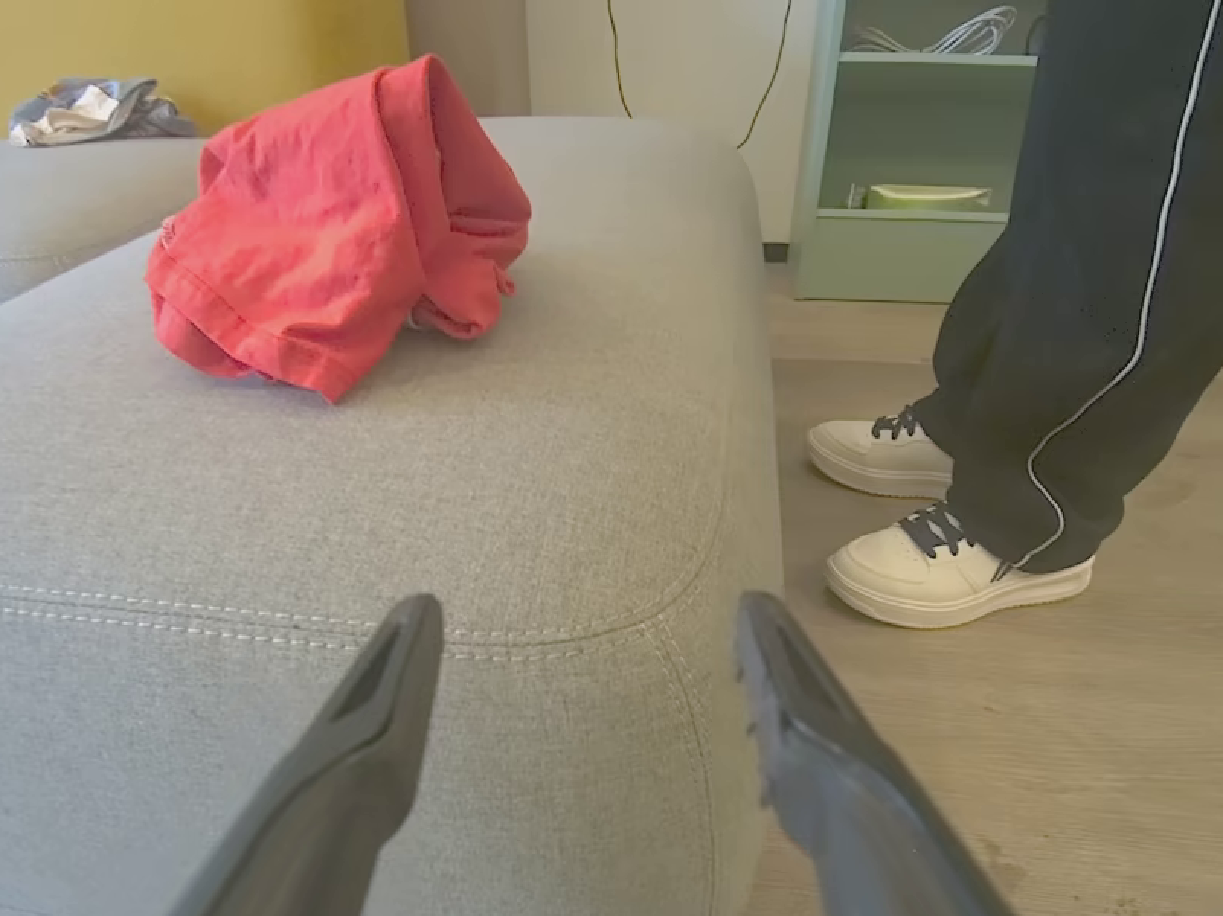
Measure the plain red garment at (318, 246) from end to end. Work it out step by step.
Physical size ≈ 17.8 cm
Edges: (154, 321), (506, 162)
Size in pixels = √((506 − 154)² + (321 − 162)²) = 386 px
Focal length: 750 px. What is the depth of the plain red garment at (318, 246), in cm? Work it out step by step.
Distance = focal length × physical size ÷ size in pixels = 750 × 17.8 ÷ 386 = 34.6 cm
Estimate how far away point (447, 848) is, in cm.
28.1
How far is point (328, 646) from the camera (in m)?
0.262
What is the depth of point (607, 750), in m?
0.267
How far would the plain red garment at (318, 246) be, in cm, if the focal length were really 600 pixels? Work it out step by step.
Distance = focal length × physical size ÷ size in pixels = 600 × 17.8 ÷ 386 = 27.7 cm
